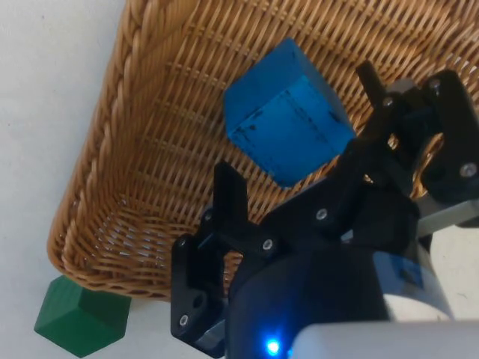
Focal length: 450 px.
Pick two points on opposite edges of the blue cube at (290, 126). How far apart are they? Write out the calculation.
Real size ≈ 6.7 cm
Edges: (247, 72), (321, 165)
Size in the image = √((321 - 247)² + (165 - 72)²) = 119 px
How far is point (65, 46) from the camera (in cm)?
26.6
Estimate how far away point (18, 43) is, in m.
0.264
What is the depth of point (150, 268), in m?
0.308
